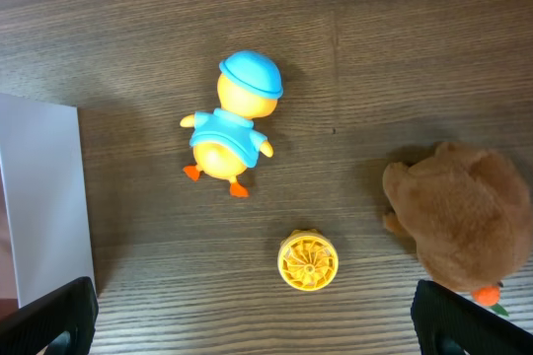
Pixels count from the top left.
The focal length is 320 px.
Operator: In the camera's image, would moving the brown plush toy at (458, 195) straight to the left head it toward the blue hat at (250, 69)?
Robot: Yes
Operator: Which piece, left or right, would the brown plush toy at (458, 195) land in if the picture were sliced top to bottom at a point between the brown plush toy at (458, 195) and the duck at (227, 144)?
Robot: Right
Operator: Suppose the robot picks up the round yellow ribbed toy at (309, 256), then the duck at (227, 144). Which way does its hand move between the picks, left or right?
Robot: Left
